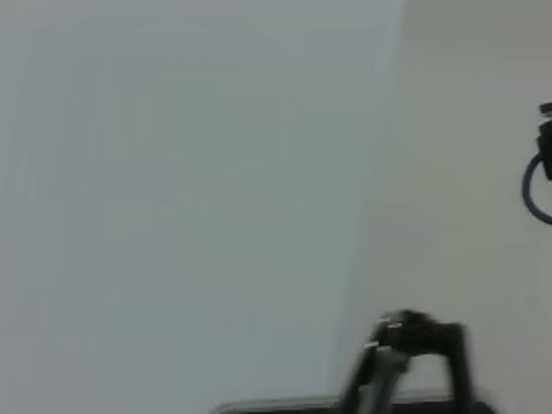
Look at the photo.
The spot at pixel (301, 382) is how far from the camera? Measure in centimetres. 80.1 centimetres.
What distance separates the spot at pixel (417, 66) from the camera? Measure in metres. 2.140 metres.
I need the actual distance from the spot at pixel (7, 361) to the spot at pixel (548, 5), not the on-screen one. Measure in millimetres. 1559 millimetres.
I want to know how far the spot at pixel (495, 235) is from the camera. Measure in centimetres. 198.2 centimetres.
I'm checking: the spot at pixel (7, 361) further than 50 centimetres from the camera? Yes.
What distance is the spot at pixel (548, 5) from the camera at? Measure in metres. 2.140 metres.
